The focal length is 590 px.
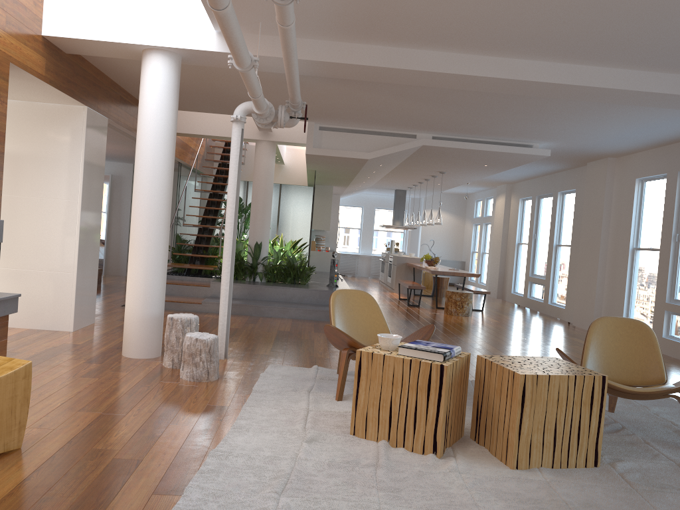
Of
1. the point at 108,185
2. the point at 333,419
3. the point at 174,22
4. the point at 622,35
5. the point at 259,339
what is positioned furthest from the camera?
the point at 108,185

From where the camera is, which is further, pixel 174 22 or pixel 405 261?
pixel 405 261

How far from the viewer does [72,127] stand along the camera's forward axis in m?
5.90

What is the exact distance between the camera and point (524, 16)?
13.4 feet

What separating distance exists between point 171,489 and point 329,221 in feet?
34.5

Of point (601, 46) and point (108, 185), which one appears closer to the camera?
point (601, 46)

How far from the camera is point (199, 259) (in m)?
9.75

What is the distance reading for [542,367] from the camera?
3.35 meters

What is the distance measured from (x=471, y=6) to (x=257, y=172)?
223 inches

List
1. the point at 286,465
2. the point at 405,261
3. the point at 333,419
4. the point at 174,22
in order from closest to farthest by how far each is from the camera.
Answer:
1. the point at 286,465
2. the point at 333,419
3. the point at 174,22
4. the point at 405,261

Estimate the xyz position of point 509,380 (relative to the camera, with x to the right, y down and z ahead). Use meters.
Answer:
(0.92, 0.69, 3.22)

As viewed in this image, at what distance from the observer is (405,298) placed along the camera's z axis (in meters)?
12.2

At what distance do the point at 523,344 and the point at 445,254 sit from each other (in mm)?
10398

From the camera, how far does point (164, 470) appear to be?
9.17 ft

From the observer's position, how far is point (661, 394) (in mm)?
3749

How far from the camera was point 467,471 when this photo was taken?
10.0 feet

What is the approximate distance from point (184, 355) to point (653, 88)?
4.52 meters

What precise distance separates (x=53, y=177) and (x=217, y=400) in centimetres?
331

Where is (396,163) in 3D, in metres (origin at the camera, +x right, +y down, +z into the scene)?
(0.95, -1.55, 9.94)

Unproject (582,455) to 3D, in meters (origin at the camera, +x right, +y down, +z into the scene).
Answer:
(1.34, 1.11, 3.24)

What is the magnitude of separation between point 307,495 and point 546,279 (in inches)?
381

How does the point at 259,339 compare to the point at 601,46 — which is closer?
the point at 601,46

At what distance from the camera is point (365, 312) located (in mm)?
4886
